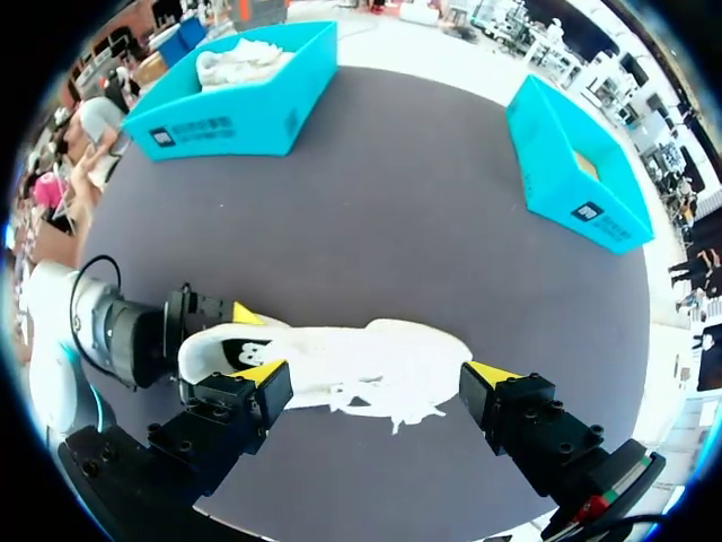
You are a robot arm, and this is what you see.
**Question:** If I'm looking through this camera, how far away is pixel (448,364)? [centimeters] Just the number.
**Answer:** 21.3

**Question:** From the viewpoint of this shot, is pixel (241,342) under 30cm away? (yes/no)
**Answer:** Yes.

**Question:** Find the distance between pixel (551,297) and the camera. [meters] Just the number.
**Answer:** 0.315

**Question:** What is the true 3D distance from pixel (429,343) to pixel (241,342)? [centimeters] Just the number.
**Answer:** 19.2

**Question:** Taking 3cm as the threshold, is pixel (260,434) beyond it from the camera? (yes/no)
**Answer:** Yes.

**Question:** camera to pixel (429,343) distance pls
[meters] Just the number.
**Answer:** 0.218

